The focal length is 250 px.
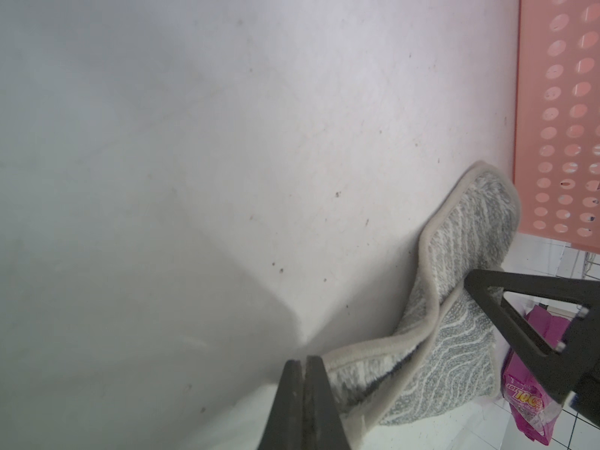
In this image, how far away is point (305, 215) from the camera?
92mm

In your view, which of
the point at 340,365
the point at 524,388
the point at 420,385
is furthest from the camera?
the point at 524,388

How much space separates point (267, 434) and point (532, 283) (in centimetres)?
18.6

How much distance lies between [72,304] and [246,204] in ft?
0.154

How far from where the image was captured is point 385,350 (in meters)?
0.122

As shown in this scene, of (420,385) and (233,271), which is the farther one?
(420,385)

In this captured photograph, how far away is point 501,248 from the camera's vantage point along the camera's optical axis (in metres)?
0.215

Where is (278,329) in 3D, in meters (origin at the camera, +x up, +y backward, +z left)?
(-0.037, -0.095, 0.008)

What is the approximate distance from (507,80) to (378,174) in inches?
6.62

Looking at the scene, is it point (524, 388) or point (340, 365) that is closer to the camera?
point (340, 365)

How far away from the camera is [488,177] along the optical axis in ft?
0.639

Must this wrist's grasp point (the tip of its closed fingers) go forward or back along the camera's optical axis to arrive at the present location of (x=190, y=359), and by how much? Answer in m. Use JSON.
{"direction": "back", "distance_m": 0.022}

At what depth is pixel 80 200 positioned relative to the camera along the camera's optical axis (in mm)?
51

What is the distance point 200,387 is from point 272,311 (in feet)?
0.102

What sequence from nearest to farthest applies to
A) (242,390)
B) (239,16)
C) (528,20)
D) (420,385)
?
(239,16) → (242,390) → (420,385) → (528,20)

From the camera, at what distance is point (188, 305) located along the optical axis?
0.070m

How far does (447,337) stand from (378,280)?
8.5 centimetres

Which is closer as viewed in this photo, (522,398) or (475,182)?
(475,182)

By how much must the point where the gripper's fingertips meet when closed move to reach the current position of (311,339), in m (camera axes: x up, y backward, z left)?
(0.005, -0.013, -0.010)

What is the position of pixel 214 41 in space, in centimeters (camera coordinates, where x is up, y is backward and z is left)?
(4.3, -6.2, 2.2)

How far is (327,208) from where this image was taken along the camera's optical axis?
99mm

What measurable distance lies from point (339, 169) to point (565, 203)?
24.5 cm

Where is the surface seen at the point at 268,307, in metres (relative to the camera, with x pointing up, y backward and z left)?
(-0.028, -0.090, 0.012)

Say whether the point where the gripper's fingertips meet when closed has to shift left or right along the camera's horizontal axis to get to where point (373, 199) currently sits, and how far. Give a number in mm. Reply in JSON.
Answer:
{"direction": "right", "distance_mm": 38}

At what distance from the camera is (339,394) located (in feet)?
0.376

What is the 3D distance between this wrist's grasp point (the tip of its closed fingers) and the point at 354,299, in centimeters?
4.4

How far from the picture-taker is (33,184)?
4.6 cm
